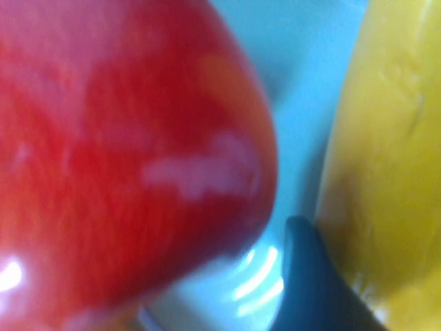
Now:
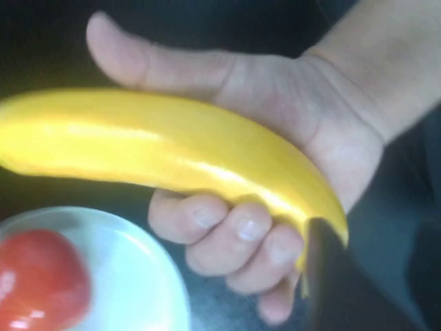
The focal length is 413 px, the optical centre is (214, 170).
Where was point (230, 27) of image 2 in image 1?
out of view
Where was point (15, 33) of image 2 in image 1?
out of view
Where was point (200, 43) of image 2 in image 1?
out of view
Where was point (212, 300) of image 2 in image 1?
out of view
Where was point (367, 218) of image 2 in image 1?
out of view
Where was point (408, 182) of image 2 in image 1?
out of view
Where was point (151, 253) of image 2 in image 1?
out of view
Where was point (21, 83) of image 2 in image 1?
out of view
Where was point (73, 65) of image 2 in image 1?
out of view
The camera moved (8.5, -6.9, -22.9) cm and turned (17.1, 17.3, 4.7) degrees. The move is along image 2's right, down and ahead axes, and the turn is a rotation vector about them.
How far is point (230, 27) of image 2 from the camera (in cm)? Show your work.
Same point in image 1: out of view, so can't triangulate
Depth by eye: about 36.1 cm
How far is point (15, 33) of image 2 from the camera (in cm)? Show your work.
Same point in image 1: out of view, so can't triangulate
Depth by eye: about 31.0 cm
